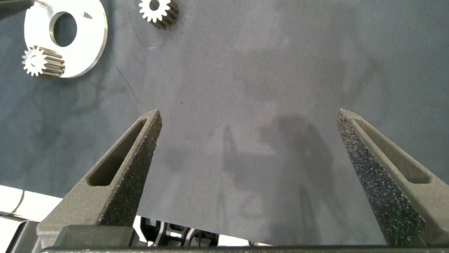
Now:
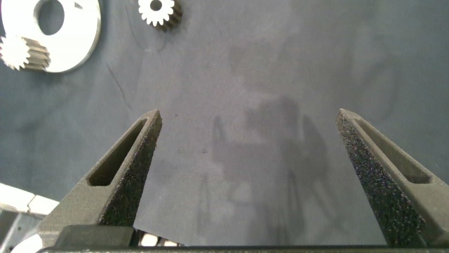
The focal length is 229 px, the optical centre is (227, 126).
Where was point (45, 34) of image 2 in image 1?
[60, 45]
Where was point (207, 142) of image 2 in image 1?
[212, 125]
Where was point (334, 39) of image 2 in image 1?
[320, 12]
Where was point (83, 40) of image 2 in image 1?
[93, 46]
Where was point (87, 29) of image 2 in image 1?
[96, 35]
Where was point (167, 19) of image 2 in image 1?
[164, 14]
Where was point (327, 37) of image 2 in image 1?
[313, 12]
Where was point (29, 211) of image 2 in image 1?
hidden
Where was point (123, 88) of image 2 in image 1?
[131, 85]
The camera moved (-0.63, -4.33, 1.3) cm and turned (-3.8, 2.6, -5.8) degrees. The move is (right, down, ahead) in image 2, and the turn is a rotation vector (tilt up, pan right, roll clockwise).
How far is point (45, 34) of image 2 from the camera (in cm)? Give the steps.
In image 1: (60, 45)
Lens distortion: small
Without the rotation = (60, 45) rotated by (3.8, -2.6, 5.8) degrees = (49, 6)
Disparity in y = 6 - 34 = -28 px
Pixels from centre = 6 - 126 = -120 px
Depth = (focal length * move down - pixels from centre * move ahead) / disparity = (229 * (-4.33) - (-120) * 1.3) / (-28) = (-991.57 - (-156)) / (-28) = -835.57 / (-28) = 29.8 cm
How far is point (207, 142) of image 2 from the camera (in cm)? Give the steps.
In image 1: (212, 125)
Lens distortion: small
Without the rotation = (212, 125) rotated by (3.8, -2.6, 5.8) degrees = (202, 108)
Disparity in y = 108 - 142 = -34 px
Pixels from centre = 108 - 126 = -18 px
Depth = (focal length * move down - pixels from centre * move ahead) / disparity = (229 * (-4.33) - (-18) * 1.3) / (-34) = (-991.57 - (-23.4)) / (-34) = -968.17 / (-34) = 28.5 cm
